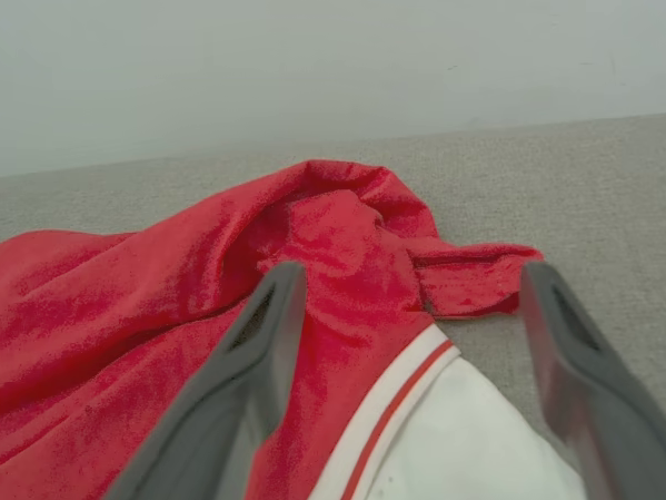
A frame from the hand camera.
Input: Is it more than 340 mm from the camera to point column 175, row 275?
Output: No
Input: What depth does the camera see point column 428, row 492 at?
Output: 183 mm
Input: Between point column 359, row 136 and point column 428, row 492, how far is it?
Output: 480 mm
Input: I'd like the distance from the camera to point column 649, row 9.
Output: 474 mm
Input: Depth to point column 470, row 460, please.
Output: 183 mm
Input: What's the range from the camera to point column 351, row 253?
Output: 239 mm
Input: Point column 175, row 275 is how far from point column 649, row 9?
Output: 494 mm
